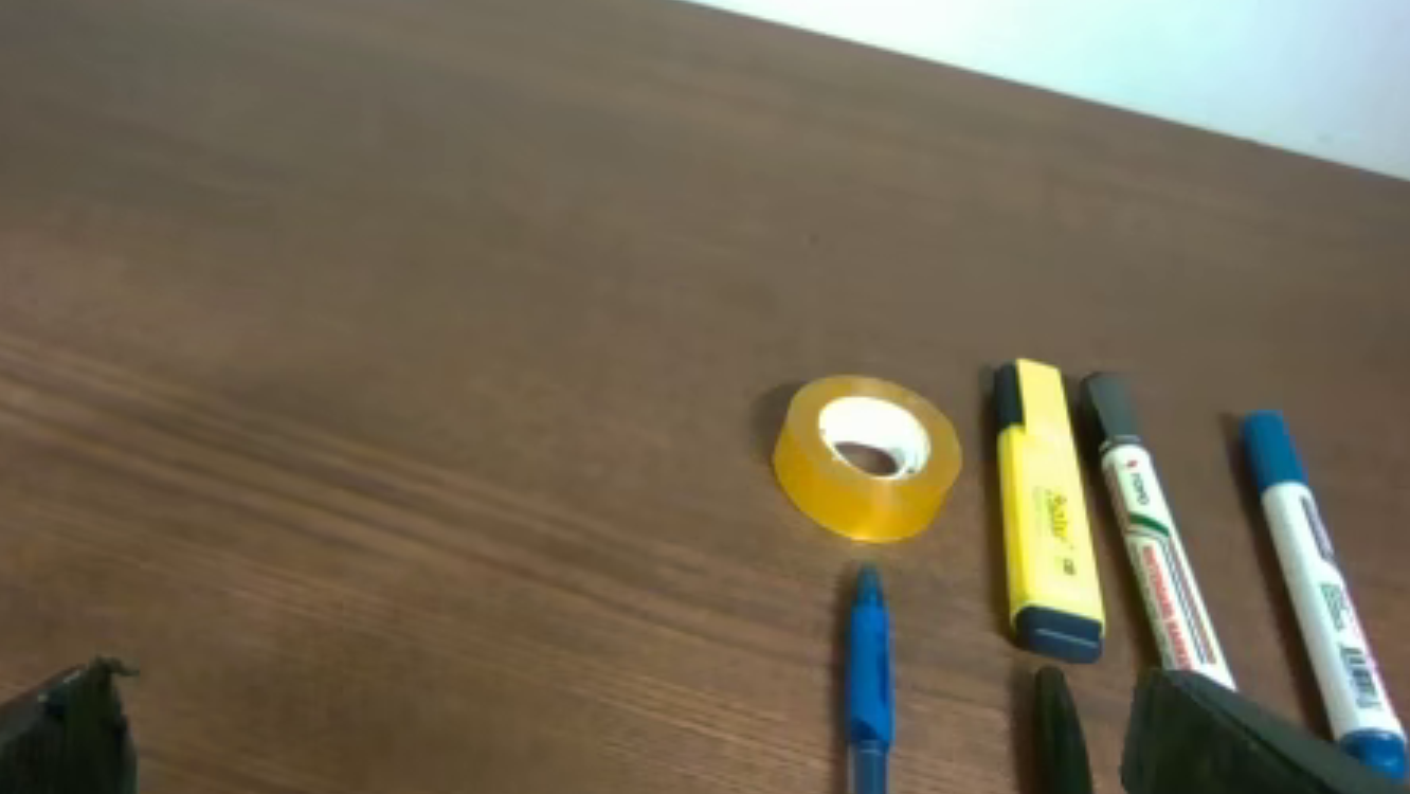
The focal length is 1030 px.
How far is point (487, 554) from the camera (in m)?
0.286
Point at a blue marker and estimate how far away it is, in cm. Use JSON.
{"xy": [1313, 608], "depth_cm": 30.4}
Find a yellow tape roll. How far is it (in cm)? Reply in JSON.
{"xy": [871, 465], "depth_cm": 33.3}
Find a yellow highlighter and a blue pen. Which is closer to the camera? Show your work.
Yellow highlighter: at (1046, 512), depth ≈ 31.3 cm
Blue pen: at (868, 681), depth ≈ 26.3 cm
Compare the depths: 26.3 < 31.3
Answer: blue pen
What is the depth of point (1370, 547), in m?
0.346
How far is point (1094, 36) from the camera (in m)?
0.569
